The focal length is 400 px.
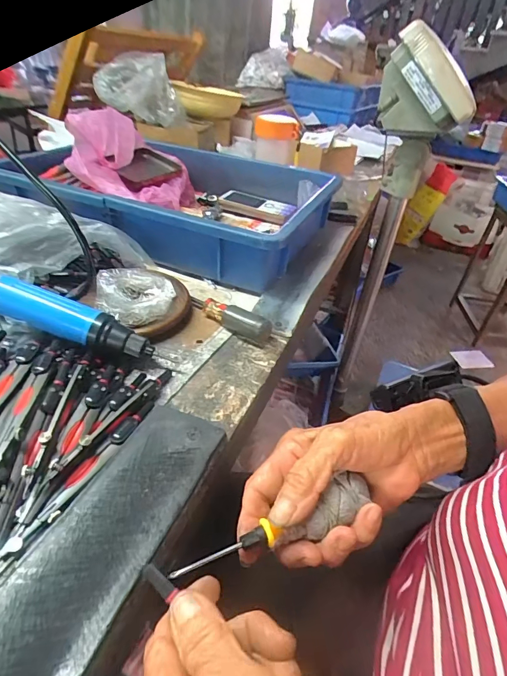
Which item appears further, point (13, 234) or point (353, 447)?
point (13, 234)

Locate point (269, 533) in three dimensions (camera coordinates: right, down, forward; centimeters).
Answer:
(0.9, 11.1, 22.5)

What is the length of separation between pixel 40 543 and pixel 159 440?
89 mm

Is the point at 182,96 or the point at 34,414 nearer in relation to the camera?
the point at 34,414

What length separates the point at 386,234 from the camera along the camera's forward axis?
0.858 meters

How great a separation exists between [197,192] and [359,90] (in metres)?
1.053

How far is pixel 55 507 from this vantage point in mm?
237

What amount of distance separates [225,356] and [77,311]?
0.134m

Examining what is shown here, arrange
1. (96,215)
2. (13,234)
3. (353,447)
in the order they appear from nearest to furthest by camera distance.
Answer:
(353,447), (13,234), (96,215)

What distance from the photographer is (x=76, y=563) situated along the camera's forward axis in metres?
0.208

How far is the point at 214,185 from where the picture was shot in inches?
26.68

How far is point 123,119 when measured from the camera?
57.1 centimetres

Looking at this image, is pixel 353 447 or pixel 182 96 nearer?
pixel 353 447

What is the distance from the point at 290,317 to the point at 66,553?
0.937ft

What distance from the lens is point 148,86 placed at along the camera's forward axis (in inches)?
32.58

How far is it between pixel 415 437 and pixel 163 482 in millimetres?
160

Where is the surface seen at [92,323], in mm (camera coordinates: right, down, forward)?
(-135, -12, 333)

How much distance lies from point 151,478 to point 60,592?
0.241ft

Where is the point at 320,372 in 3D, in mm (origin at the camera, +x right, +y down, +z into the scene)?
(197, 100, 1164)

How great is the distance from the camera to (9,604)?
189 millimetres

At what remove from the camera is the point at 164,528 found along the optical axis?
227 mm

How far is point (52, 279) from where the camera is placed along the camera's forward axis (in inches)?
16.39

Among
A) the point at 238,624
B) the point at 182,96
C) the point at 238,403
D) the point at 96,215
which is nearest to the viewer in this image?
the point at 238,624
